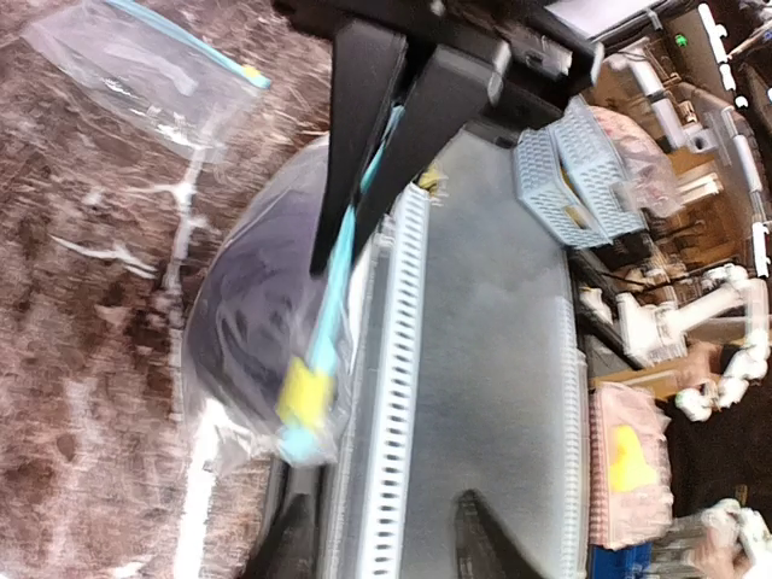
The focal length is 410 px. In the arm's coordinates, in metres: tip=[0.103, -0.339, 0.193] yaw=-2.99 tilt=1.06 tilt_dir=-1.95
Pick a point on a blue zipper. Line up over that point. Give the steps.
Blue zipper: pixel (167, 29)
Going straight down, the gripper lands at: (185, 476)
Offset right in the picture ≈ -0.104 m
Offset up in the picture ≈ 0.347 m
Picture right, in the arm's axes = (cos(yaw), sin(yaw)) = (cos(-2.99), sin(-2.99)) = (-0.989, -0.151)
Picture up, in the arm's axes = (-sin(yaw), cos(yaw)) = (0.151, -0.989)
Move = offset right × picture right + offset up × picture up = -0.104 × (-0.989, -0.151) + 0.347 × (0.151, -0.989) = (0.155, -0.327) m
New position = tip + move = (0.103, -0.339) + (0.155, -0.327) = (0.258, -0.666) m
Length of the move = √(0.155² + (-0.327)²) = 0.362 m
Already lined up (within 0.02 m)? 0.362 ≥ 0.02, so no
